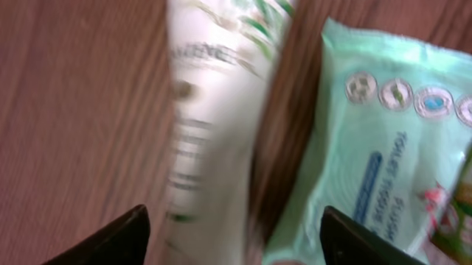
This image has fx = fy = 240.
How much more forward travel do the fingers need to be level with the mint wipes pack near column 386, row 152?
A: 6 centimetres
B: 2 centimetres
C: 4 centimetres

B

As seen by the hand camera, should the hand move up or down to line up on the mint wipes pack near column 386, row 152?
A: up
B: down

A

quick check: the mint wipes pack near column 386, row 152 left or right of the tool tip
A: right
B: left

A

